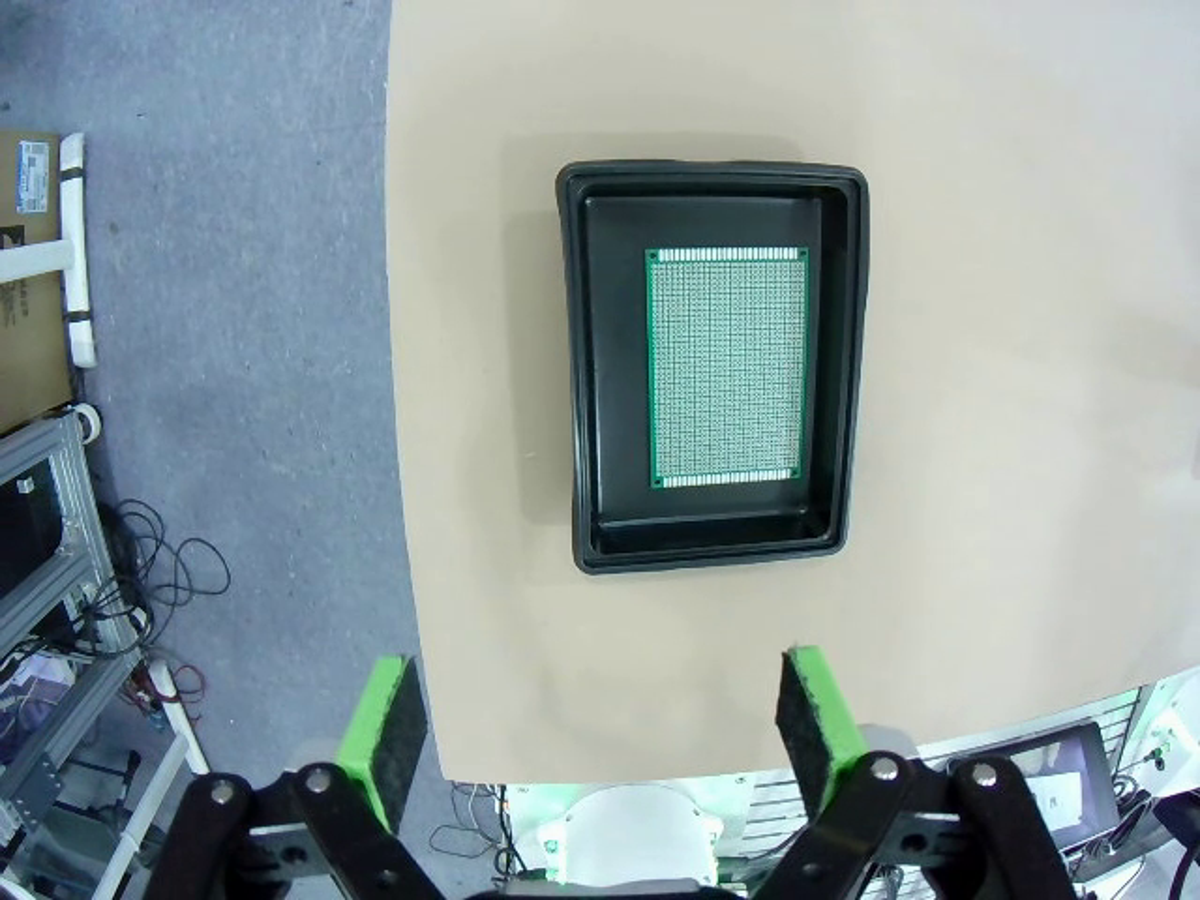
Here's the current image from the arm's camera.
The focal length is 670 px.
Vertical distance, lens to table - 0.32m.
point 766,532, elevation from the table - 0.02m.
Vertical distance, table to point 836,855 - 0.27m.
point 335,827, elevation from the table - 0.25m.
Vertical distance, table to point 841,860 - 0.27m.
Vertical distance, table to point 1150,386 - 0.00m.
